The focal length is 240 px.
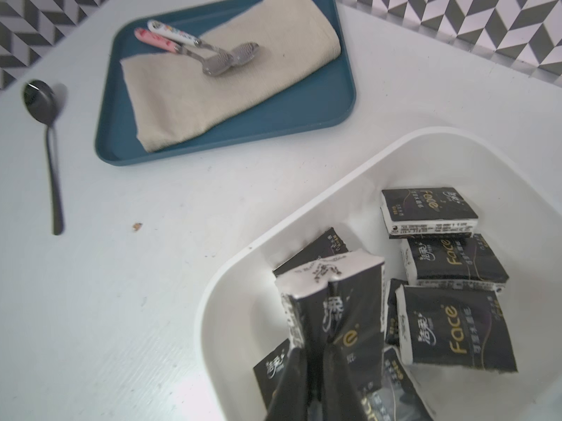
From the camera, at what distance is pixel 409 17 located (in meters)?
0.287

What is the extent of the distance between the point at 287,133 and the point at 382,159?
0.114 metres

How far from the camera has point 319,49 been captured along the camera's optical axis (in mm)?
278

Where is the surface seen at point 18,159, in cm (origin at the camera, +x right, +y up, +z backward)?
(-34.2, 6.2, -32.9)

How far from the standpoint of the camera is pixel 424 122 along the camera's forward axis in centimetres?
25.6

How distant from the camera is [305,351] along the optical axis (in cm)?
8.2

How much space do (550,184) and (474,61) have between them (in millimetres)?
158

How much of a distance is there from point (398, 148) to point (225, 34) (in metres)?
0.276

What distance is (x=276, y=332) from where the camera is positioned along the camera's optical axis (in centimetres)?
20.6

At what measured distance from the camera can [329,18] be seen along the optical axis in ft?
1.006

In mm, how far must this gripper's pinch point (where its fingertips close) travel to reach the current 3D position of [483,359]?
123

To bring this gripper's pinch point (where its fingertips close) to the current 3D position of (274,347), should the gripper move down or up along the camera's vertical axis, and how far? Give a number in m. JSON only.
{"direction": "down", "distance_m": 0.058}

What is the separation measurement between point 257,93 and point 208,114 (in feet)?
0.206

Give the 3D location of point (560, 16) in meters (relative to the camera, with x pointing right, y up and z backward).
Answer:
(0.266, 0.173, -0.216)

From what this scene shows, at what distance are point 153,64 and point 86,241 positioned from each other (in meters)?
0.225

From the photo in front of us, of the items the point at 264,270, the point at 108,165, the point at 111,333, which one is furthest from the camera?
the point at 108,165

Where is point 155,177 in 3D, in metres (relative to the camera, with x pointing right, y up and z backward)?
(-0.144, 0.035, -0.281)

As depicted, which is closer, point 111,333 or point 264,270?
point 264,270

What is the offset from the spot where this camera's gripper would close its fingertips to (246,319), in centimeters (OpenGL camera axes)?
(-4.1, -3.9, -11.9)

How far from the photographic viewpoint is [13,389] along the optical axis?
22.9cm

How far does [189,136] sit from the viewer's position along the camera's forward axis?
0.280 metres

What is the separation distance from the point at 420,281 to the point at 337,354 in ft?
0.413

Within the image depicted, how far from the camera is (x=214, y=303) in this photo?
6.60 inches

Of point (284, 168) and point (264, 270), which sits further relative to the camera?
point (284, 168)

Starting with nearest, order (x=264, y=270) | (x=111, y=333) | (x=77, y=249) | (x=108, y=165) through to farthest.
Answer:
(x=264, y=270), (x=111, y=333), (x=77, y=249), (x=108, y=165)

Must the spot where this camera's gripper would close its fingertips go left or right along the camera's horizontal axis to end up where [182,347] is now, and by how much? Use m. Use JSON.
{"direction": "left", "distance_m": 0.099}

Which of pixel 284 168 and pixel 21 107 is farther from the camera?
pixel 21 107
